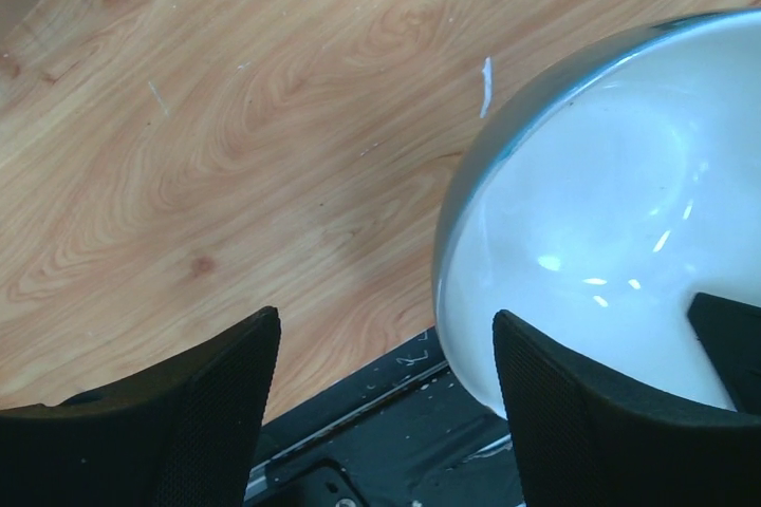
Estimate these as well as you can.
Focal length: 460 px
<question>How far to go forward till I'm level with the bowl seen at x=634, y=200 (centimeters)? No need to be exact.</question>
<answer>7 cm</answer>
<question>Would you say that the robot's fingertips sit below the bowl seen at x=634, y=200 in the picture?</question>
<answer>Yes</answer>
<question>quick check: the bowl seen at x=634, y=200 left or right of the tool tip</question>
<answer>Right</answer>
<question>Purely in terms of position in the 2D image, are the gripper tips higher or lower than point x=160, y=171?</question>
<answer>Lower</answer>
